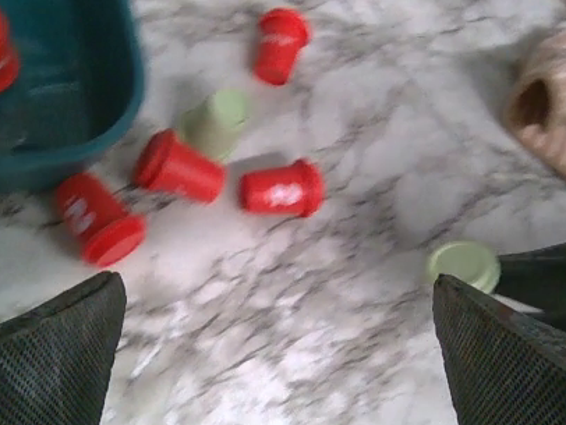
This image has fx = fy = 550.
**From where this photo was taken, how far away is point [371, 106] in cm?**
40.9

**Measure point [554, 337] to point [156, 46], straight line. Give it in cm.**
30.6

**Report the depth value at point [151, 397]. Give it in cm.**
27.2

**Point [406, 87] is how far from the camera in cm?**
43.3

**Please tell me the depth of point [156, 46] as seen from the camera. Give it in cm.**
34.5

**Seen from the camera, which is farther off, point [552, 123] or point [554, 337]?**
point [552, 123]

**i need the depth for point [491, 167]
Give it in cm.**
44.4

